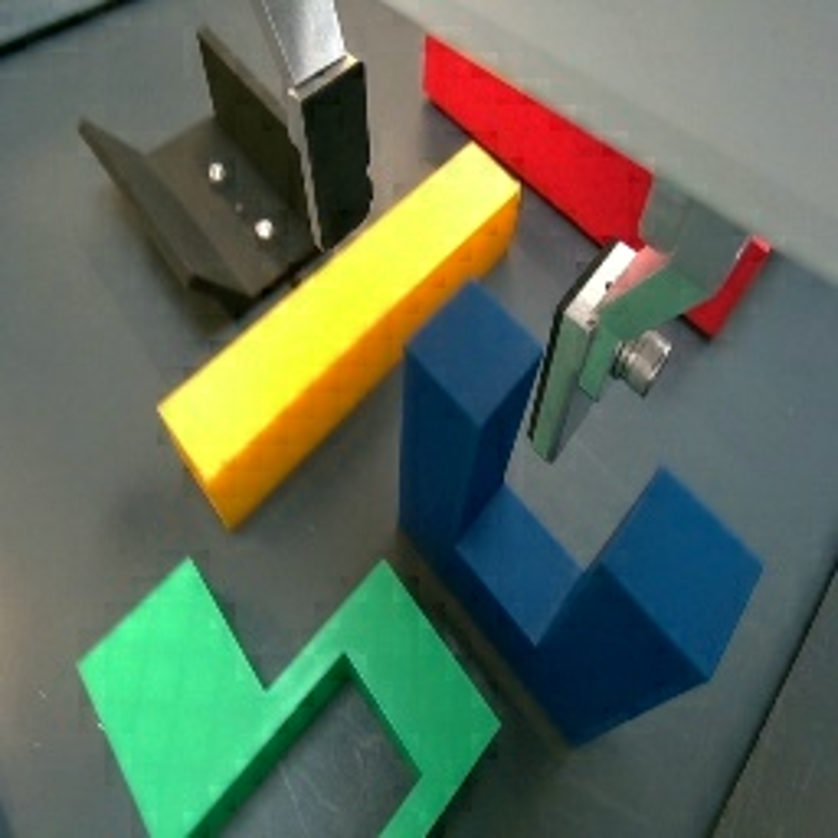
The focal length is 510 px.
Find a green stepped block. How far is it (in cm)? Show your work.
Pixel: (191, 725)
Endpoints: (93, 698), (479, 698)
Size in pixels = 479 - 93 = 386 px
Physical size ~ 13.2 cm
Distance from the camera = focal length * physical size / size in pixels = 510 * 13.2 / 386 = 17.4 cm
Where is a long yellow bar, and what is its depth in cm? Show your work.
Pixel: (276, 394)
Endpoints: (194, 469), (495, 168)
Size in pixels = sqrt((495 - 194)**2 + (469 - 168)**2) = 426 px
Physical size ~ 19.4 cm
Distance from the camera = focal length * physical size / size in pixels = 510 * 19.4 / 426 = 23.2 cm
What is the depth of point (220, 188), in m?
0.313
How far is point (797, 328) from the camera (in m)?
0.293
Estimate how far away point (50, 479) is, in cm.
23.7
